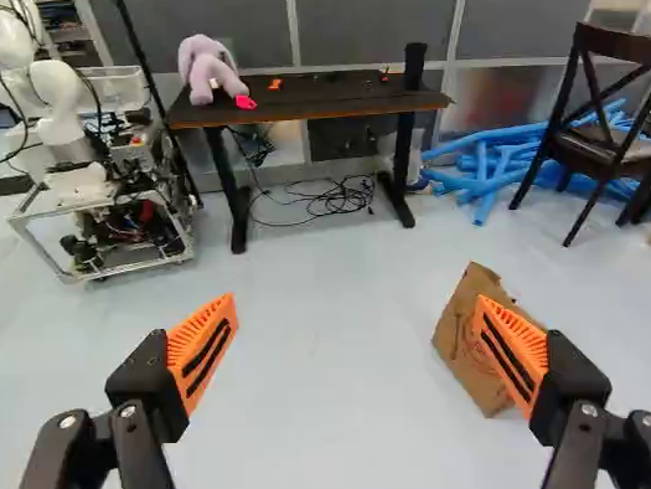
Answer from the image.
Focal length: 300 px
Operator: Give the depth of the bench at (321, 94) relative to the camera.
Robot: The camera sees the bench at (321, 94) at a depth of 124.5 cm.
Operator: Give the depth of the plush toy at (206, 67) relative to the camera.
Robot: The camera sees the plush toy at (206, 67) at a depth of 111.1 cm.
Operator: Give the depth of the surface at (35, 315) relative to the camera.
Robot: The camera sees the surface at (35, 315) at a depth of 126.9 cm.
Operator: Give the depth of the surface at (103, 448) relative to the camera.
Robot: The camera sees the surface at (103, 448) at a depth of 11.2 cm.
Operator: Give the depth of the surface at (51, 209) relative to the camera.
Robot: The camera sees the surface at (51, 209) at a depth of 112.4 cm.
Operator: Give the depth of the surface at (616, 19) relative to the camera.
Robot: The camera sees the surface at (616, 19) at a depth of 152.7 cm.
